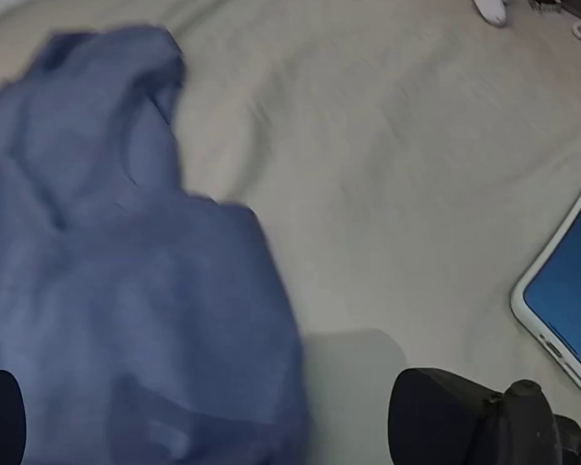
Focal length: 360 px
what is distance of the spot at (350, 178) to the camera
22.1 centimetres
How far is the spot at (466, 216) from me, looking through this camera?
19.7 centimetres
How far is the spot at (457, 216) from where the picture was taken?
19.8 centimetres
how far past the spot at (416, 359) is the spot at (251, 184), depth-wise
6.7 centimetres
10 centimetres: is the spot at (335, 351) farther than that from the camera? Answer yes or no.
Yes
